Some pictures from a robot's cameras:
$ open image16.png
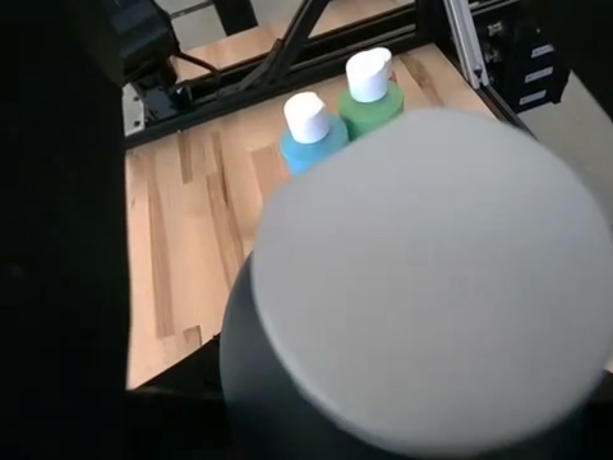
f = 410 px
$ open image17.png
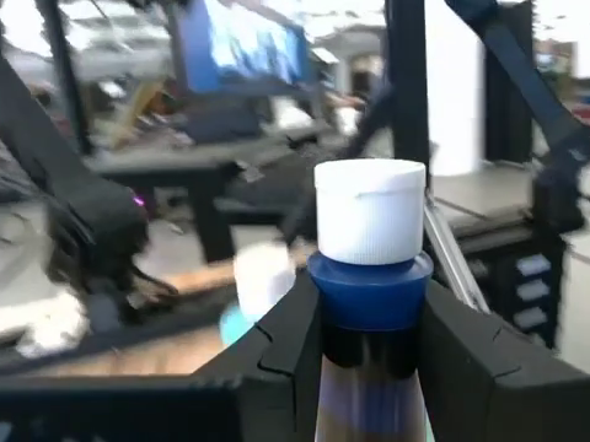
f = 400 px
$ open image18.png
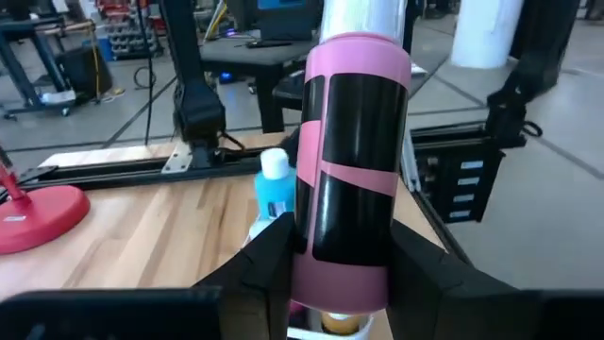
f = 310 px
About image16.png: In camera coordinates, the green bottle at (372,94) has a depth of 30.7 centimetres.
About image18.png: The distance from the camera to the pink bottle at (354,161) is 8.3 centimetres.
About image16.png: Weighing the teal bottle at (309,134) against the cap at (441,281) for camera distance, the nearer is the cap.
